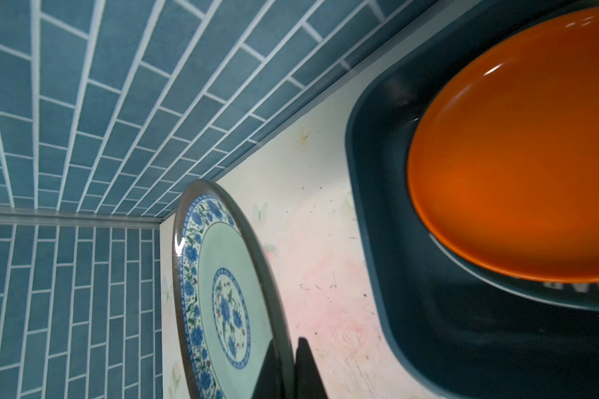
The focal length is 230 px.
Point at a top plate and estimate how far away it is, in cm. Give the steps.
Pixel: (509, 166)
Endpoints: (509, 37), (509, 275)
Size in the image = 275 - 37 = 238 px
Physical size ≈ 15.2 cm
Depth = focal length × physical size / size in the image = 230 × 15.2 / 238 = 14.7 cm
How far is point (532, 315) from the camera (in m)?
0.182
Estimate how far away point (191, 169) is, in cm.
54.7
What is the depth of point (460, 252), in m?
0.171
